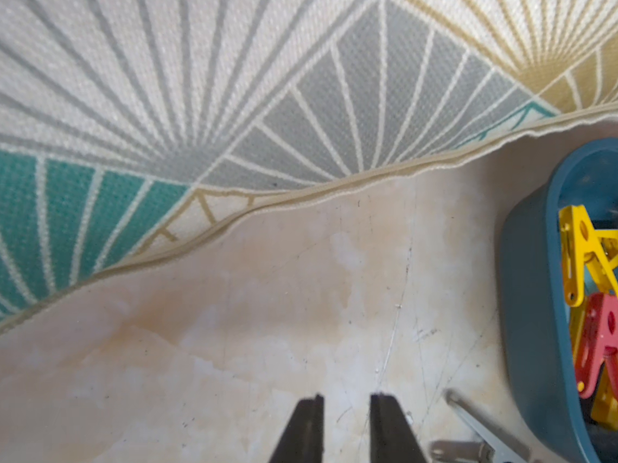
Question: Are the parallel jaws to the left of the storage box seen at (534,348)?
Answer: Yes

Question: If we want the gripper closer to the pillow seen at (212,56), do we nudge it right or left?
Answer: left

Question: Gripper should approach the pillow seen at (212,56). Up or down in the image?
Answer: up

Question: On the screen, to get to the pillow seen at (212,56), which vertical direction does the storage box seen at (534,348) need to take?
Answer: up

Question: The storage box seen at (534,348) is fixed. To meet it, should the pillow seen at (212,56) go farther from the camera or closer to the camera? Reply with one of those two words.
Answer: farther

